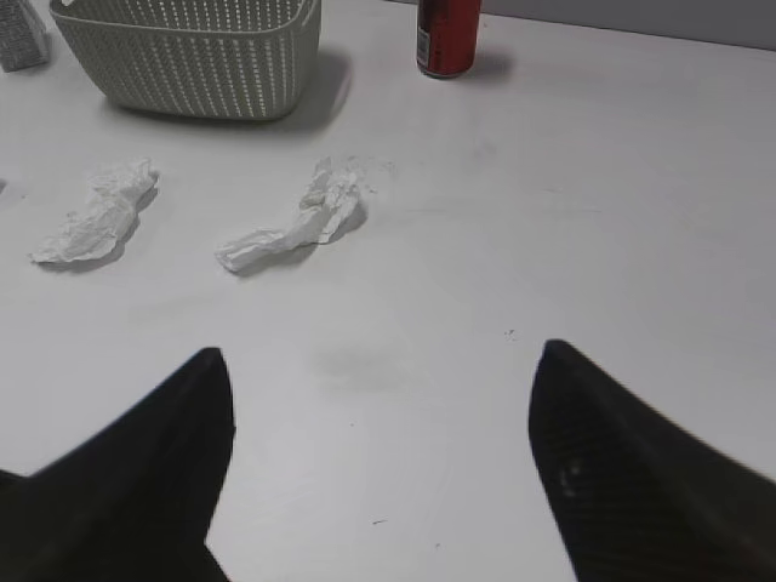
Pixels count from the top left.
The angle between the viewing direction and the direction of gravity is 37°.
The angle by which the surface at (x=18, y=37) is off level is 85°.
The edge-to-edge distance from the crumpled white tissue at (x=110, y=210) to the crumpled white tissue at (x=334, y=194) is 73 millimeters.
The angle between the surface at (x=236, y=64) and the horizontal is 85°.
